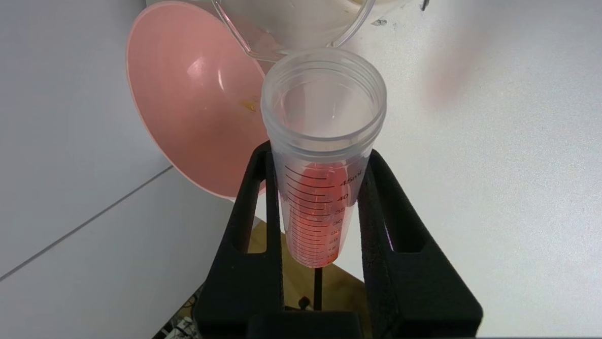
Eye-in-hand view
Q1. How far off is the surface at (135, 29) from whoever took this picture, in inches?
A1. Around 8.7 in.

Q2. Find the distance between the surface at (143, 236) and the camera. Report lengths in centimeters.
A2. Around 46.5 cm.

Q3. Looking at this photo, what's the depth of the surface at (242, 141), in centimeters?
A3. Around 30.4 cm.

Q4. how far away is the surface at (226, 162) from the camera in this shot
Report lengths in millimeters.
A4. Around 295 mm.

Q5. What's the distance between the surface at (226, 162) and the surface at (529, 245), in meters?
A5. Around 0.247 m.

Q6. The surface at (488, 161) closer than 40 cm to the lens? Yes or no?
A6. Yes.

